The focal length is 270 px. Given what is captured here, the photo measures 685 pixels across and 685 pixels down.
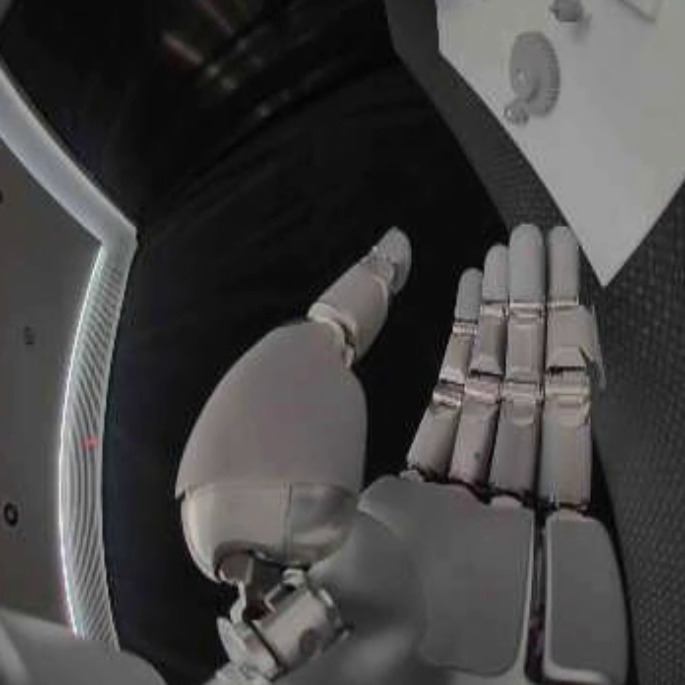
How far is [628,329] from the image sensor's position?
0.12 m

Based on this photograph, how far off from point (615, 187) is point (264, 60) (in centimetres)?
128.5

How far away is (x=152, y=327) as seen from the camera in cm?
94.3

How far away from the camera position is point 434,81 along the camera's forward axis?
0.33m

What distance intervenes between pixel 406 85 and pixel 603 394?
1.17m

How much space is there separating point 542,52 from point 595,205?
9.8 cm

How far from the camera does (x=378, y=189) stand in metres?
0.81

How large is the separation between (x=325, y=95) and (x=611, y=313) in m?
1.25

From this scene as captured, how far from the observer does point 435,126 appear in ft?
2.69

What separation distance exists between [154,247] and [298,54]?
3.003 feet

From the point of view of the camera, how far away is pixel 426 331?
0.62 meters

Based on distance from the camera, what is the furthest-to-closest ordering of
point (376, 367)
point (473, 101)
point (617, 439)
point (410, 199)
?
point (410, 199) > point (376, 367) > point (473, 101) > point (617, 439)

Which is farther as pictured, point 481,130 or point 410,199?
point 410,199

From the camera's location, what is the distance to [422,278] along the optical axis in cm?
68.4

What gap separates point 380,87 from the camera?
940mm

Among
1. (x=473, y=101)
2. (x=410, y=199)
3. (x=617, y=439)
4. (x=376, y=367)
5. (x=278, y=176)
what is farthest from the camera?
(x=278, y=176)

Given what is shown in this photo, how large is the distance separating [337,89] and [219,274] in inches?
31.86

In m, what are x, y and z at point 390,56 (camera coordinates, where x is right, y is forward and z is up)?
(0.165, 0.905, 0.999)

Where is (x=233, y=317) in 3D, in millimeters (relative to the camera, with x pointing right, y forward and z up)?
(-347, 830, 59)

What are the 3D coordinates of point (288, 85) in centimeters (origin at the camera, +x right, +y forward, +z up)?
(-27.4, 97.0, 88.2)

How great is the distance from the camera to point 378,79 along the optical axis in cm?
95.8

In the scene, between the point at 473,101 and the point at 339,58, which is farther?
the point at 339,58

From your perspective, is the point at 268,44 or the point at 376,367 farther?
the point at 268,44
